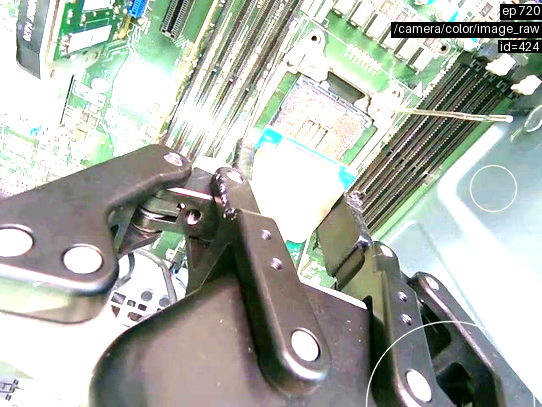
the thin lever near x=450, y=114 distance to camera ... 15.1 centimeters.
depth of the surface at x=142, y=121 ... 20.2 centimeters.
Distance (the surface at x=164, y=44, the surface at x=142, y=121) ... 4.7 centimeters.
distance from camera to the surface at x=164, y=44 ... 17.9 centimeters.
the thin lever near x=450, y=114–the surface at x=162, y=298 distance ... 26.9 centimeters.
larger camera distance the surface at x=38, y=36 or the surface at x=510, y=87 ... The surface at x=510, y=87.
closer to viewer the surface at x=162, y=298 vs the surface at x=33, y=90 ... The surface at x=33, y=90.
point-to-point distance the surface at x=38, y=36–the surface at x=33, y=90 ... 8.6 centimeters.
